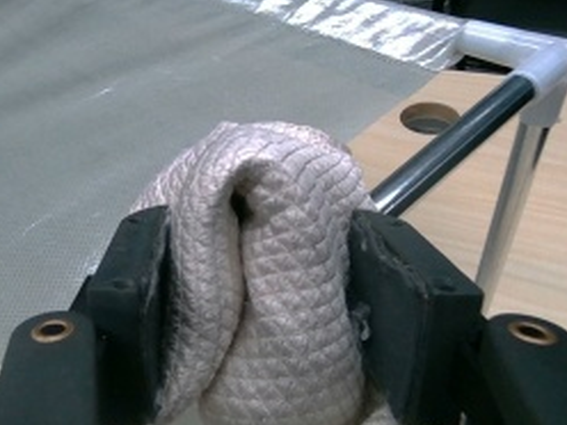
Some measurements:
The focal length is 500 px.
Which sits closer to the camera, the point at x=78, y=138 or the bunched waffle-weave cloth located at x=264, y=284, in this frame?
the bunched waffle-weave cloth located at x=264, y=284

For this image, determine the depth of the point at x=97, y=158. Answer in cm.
20.3 cm

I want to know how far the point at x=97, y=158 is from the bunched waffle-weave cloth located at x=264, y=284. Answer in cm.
14.5 cm

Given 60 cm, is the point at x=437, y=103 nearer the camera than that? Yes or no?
yes

